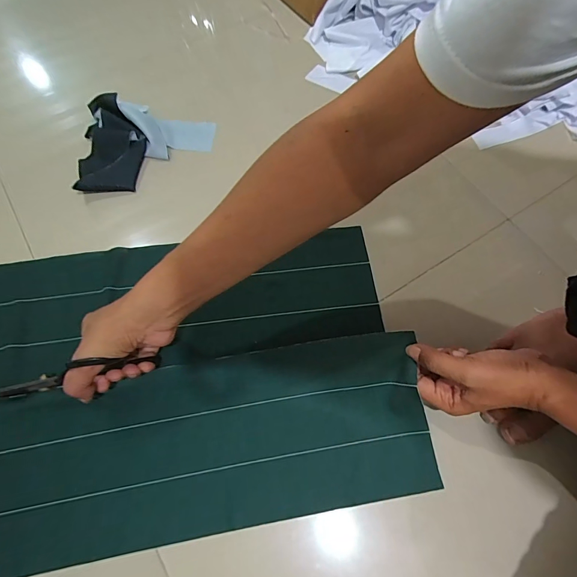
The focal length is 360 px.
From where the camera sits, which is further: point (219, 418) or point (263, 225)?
point (219, 418)

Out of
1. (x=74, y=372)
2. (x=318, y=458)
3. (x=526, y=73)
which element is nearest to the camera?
(x=526, y=73)

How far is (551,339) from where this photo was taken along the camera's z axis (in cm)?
41.6

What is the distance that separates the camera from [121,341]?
34.3 centimetres

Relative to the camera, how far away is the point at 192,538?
36.7cm

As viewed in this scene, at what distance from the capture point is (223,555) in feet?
1.190

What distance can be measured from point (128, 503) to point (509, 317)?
19.57 inches

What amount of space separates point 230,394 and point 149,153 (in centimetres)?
38.1

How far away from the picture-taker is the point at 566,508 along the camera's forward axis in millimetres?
385

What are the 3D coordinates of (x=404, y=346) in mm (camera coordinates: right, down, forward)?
(129, 64, 400)

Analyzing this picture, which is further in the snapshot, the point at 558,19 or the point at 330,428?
the point at 330,428

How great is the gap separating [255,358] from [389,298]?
191mm

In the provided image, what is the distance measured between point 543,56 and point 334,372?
33.0 cm

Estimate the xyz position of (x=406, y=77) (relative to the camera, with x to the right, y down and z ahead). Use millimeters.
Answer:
(80, -144, 246)

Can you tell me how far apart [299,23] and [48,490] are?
0.826 metres

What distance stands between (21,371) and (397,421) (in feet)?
1.437

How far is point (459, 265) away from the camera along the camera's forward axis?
0.501 metres

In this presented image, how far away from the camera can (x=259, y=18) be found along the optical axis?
698 mm

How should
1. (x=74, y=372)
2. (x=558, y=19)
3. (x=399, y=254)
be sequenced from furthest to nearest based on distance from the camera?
(x=399, y=254)
(x=74, y=372)
(x=558, y=19)

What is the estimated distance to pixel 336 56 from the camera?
0.652 m

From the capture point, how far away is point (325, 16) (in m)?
0.663

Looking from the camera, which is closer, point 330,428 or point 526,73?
point 526,73

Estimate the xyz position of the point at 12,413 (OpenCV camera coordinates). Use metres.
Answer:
(-0.309, 0.140, 0.404)
